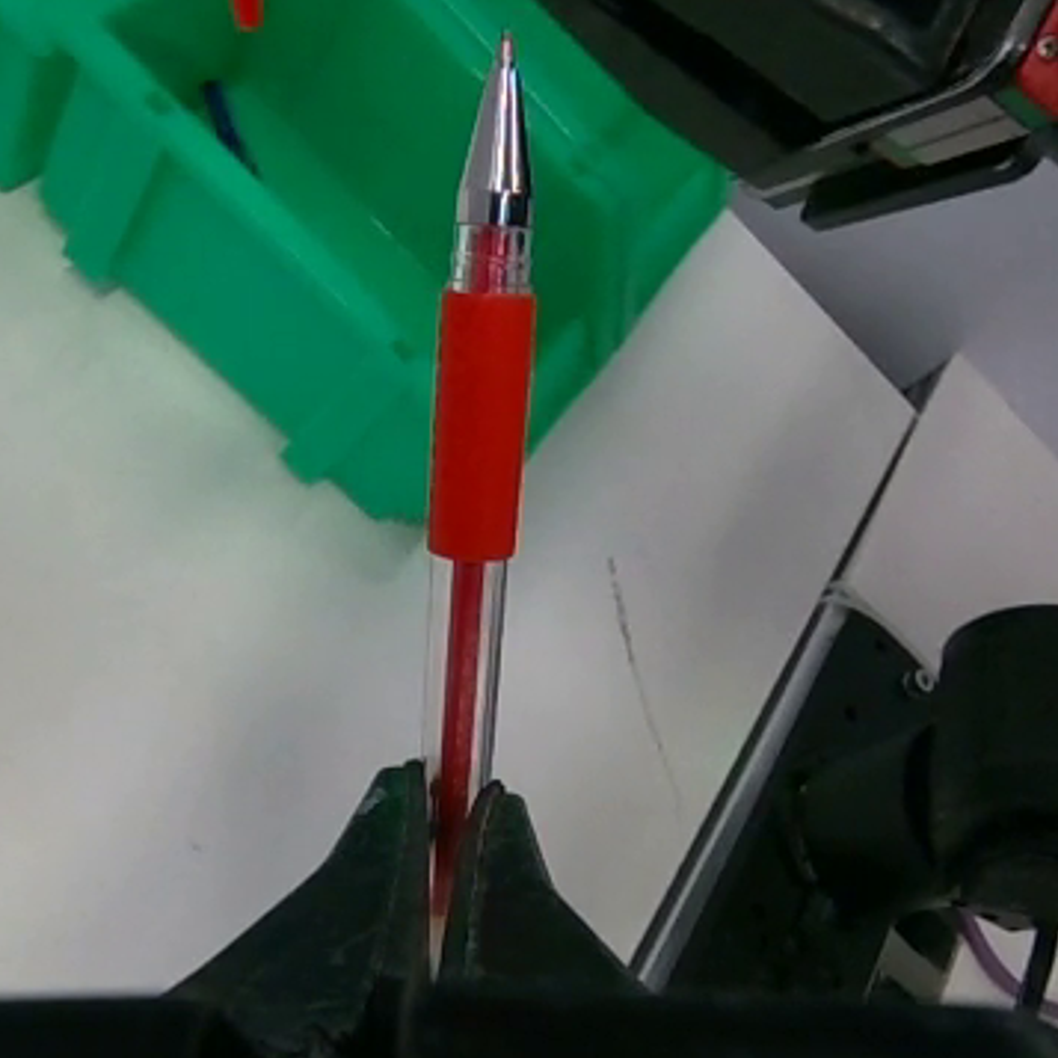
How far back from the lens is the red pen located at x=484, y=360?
0.123 m
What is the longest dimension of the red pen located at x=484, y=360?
0.089 m
